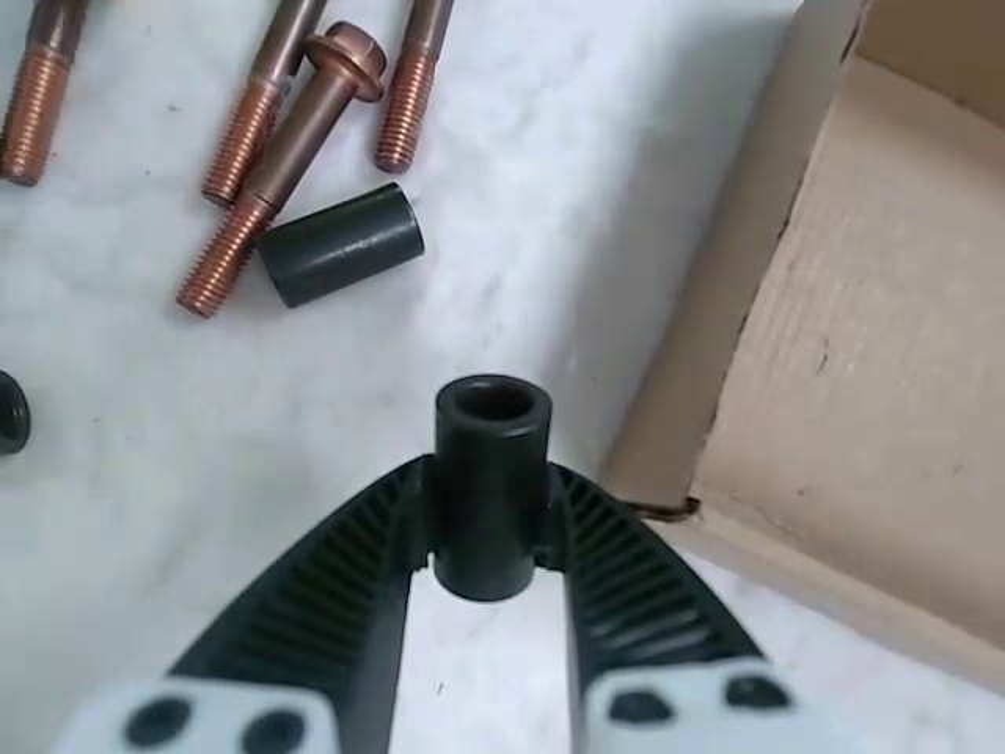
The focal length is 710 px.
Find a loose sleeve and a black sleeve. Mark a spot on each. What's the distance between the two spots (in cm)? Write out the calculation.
Loose sleeve: pixel (341, 245), depth ≈ 16.1 cm
Black sleeve: pixel (492, 457), depth ≈ 11.2 cm
Gap in the image plane ≈ 5.6 cm
Depth gap = 16.1 - 11.2 = 4.9 cm
Total distance = √(gap in the image plane² + depth gap²) = √(5.6² + 4.9²) = 7.4 cm
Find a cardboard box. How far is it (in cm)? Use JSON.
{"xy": [880, 346], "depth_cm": 18.8}
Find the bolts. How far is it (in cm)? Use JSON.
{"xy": [289, 150], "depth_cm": 16.6}
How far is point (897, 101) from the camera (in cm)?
19.7
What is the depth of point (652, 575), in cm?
10.0
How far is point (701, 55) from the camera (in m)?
0.197
